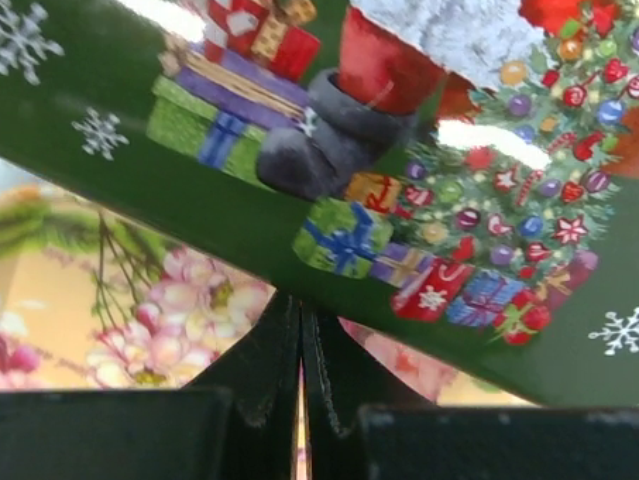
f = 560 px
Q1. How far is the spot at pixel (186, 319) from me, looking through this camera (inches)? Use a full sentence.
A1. The range from the camera to the spot at pixel (186, 319) is 6.5 inches.

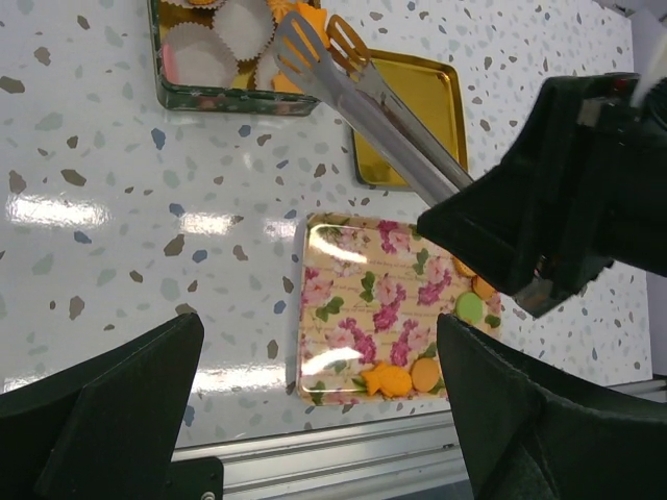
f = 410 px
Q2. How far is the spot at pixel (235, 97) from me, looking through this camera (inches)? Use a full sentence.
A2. The range from the camera to the spot at pixel (235, 97) is 15.7 inches.

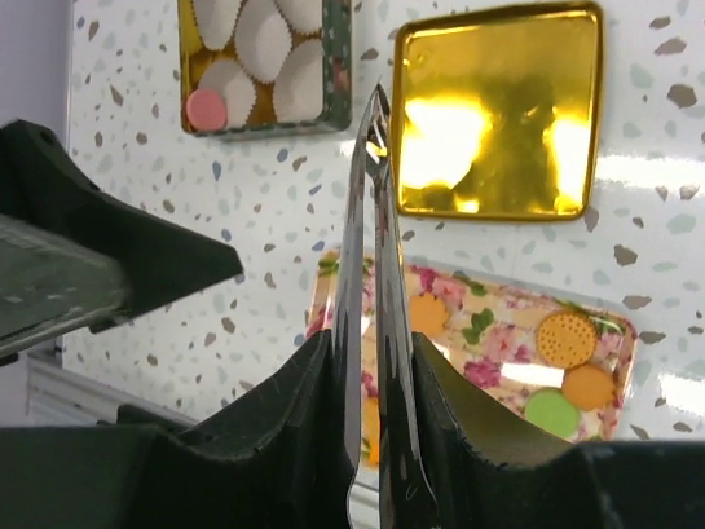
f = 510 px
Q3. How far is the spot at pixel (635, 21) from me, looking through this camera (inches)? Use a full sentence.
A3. The range from the camera to the spot at pixel (635, 21) is 15.3 inches.

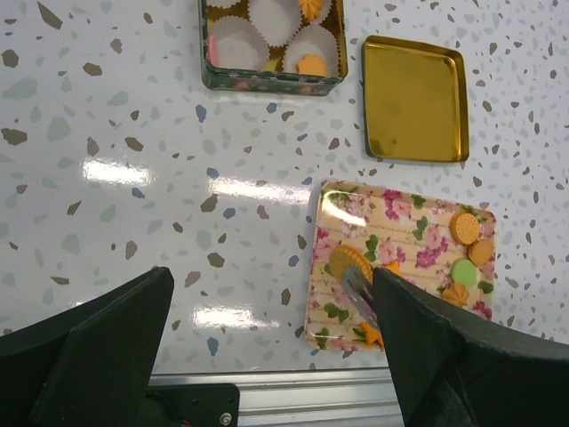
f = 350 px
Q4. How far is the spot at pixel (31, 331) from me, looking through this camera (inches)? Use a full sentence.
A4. The range from the camera to the spot at pixel (31, 331) is 3.2 inches.

